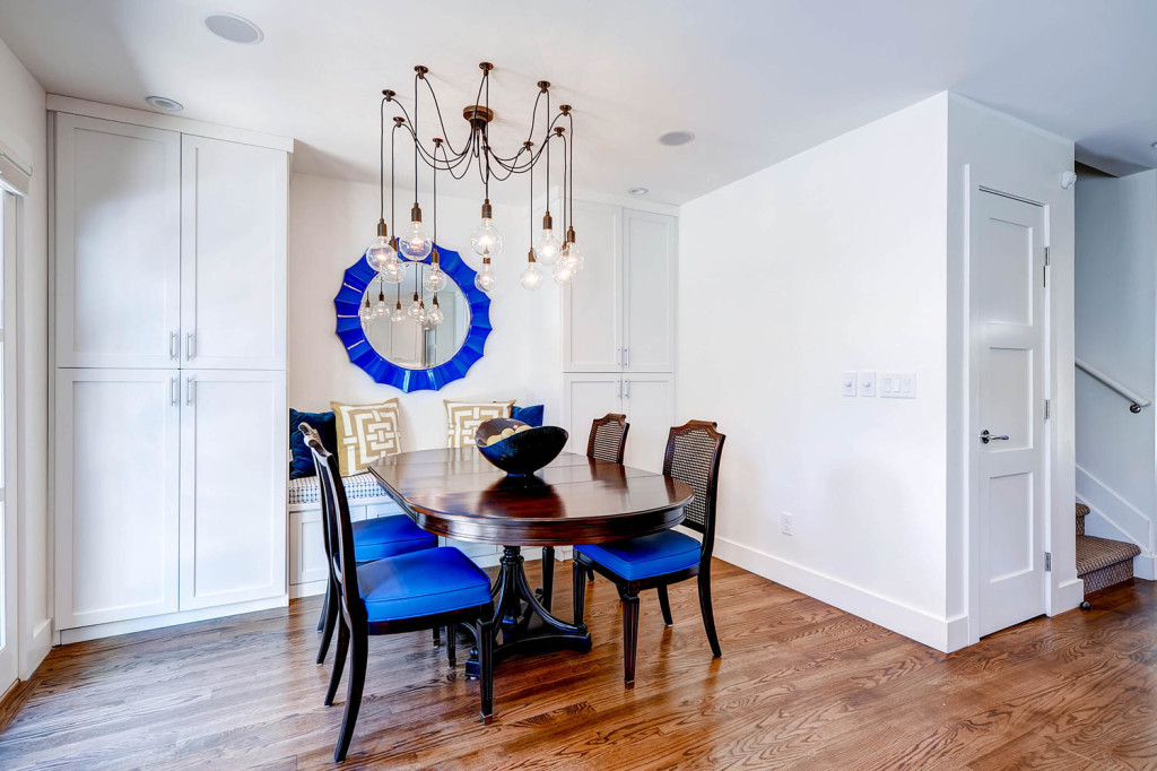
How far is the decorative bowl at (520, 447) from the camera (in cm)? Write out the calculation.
Edge pixels: (475, 435), (562, 450)
True size ~ 34.3 cm
Size in the image = sqrt((562 - 475)**2 + (450 - 435)**2) = 88 px
Focal length ~ 570 px
Distance from the camera = focal length * true size / size in the image = 570 * 34.3 / 88 = 222.2 cm
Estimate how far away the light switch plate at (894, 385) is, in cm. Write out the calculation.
Edge pixels: (878, 385), (916, 386)
True size ~ 18.1 cm
Size in the image = sqrt((916 - 878)**2 + (386 - 385)**2) = 38 px
Distance from the camera = focal length * true size / size in the image = 570 * 18.1 / 38 = 271.5 cm
